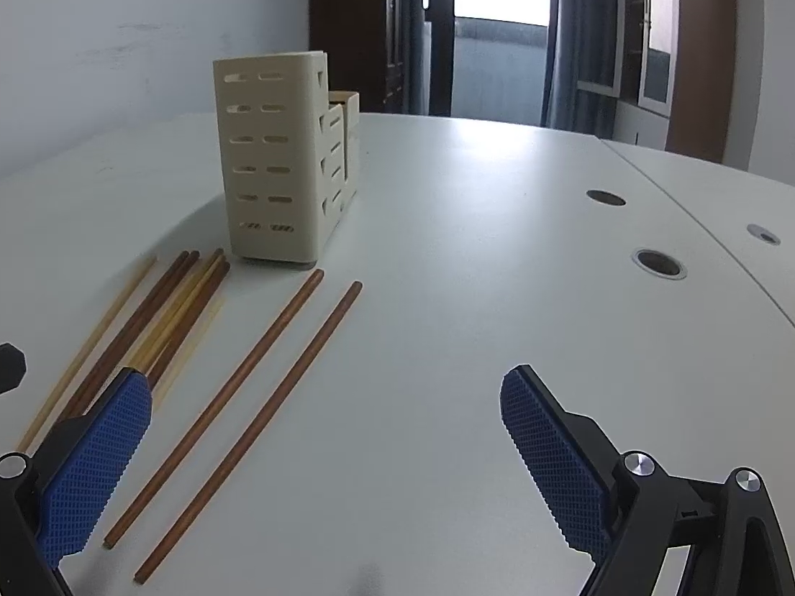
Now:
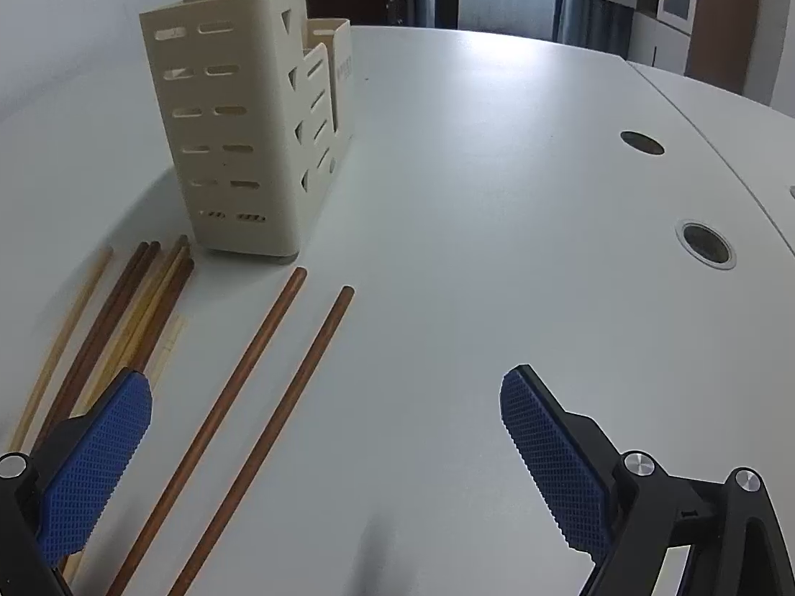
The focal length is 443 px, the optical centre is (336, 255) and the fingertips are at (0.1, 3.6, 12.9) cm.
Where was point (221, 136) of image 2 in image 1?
[266, 160]
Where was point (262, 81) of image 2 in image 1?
[301, 119]
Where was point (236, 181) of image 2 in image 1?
[273, 197]
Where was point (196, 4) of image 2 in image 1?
[258, 58]
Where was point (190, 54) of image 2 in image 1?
[249, 94]
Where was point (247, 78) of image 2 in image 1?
[290, 115]
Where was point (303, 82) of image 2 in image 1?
[327, 129]
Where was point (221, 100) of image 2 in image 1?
[269, 131]
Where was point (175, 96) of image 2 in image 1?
[233, 126]
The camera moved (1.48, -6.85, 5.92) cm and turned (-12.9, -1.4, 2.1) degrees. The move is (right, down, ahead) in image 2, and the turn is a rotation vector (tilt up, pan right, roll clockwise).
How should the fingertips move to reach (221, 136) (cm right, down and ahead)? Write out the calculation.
Same point in image 1: (266, 160)
Lens distortion: small
Corrected for the turn = (266, 160) rotated by (12.9, 1.4, -2.1) degrees = (266, 52)
Disparity in y = 52 - 136 = -84 px
Pixels from centre = 52 - 255 = -203 px
Depth = (focal length * move down - pixels from centre * move ahead) / disparity = (443 * (-6.85) - (-203) * 5.92) / (-84) = (-3034.55 - (-1201.76)) / (-84) = -1832.79 / (-84) = 21.8 cm
Right of the camera ~ -5.9 cm
Down from the camera ~ -6.1 cm
Offset = (right, down, depth) - fingertips = (-5.9, -6.1, 21.8) - (0.1, 3.6, 12.9) = (-6.0, -9.7, 8.9) cm
If I closed now, would that point be between the fingertips? no
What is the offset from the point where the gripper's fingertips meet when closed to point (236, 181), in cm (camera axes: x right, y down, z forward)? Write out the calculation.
Same point in image 1: (273, 197)
Lens distortion: small
Corrected for the turn = (273, 197) rotated by (12.9, 1.4, -2.1) degrees = (277, 93)
Disparity in y = 93 - 181 = -88 px
Pixels from centre = 93 - 255 = -162 px
Depth = (focal length * move down - pixels from centre * move ahead) / disparity = (443 * (-6.85) - (-162) * 5.92) / (-88) = (-3034.55 - (-959.04)) / (-88) = -2075.51 / (-88) = 23.6 cm
Right of the camera = (x - centre x) * depth / focal length = (236 - 336) * 23.6 / 443 = -5.3 cm
Down from the camera = (y - centre y) * depth / focal length = (181 - 255) * 23.6 / 443 = -3.9 cm
Offset = (right, down, depth) - fingertips = (-5.3, -3.9, 23.6) - (0.1, 3.6, 12.9) = (-5.4, -7.5, 10.7) cm
If I closed now, would that point be between the fingertips? no
